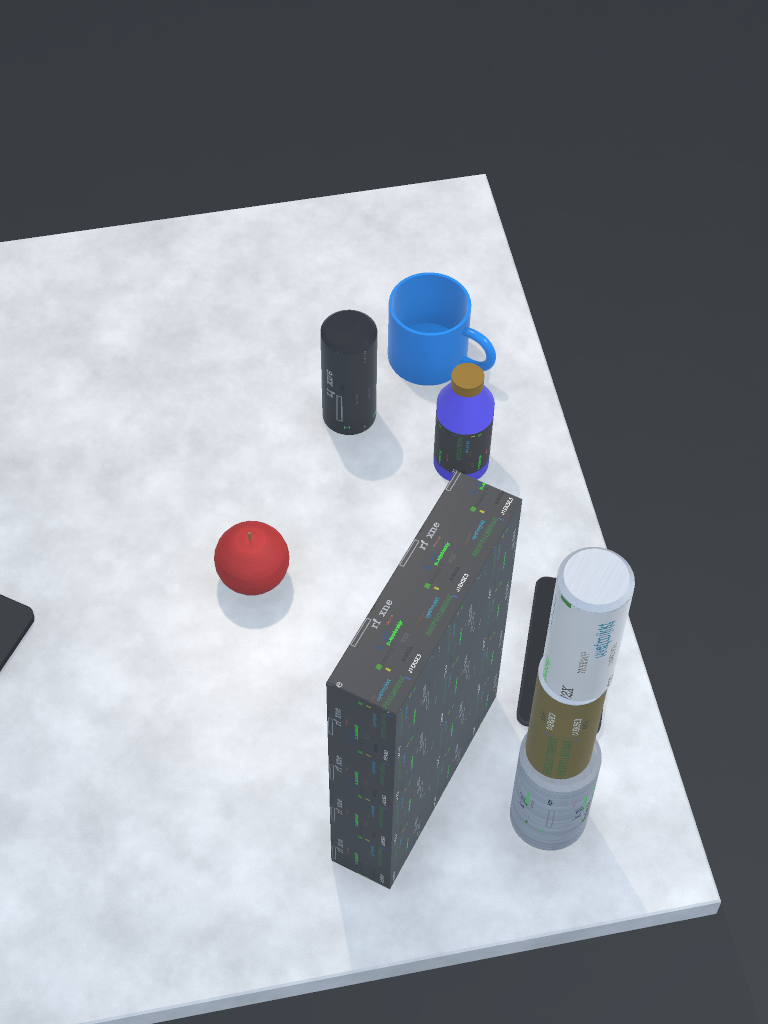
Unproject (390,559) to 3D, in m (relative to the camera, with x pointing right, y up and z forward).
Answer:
(0.006, -0.044, 1.713)

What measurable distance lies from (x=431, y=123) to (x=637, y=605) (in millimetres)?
945

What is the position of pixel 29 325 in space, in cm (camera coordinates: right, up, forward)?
(-36.1, 19.0, 186.5)

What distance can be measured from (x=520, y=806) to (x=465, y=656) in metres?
0.169

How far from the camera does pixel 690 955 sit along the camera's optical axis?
2.189m

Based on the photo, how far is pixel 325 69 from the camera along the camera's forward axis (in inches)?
119.38

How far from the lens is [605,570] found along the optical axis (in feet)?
4.094

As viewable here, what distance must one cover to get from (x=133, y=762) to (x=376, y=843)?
25.1 cm

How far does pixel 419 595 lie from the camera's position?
132.5cm

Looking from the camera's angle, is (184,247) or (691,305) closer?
(184,247)

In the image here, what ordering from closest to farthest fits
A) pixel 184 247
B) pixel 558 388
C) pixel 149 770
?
pixel 149 770
pixel 184 247
pixel 558 388

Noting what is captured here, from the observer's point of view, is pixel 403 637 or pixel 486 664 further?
pixel 486 664

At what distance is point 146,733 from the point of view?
5.278 ft

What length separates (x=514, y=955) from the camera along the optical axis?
7.172 ft

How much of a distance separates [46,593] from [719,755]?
3.321ft

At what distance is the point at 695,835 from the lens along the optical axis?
156.1cm

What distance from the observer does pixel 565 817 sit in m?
1.494
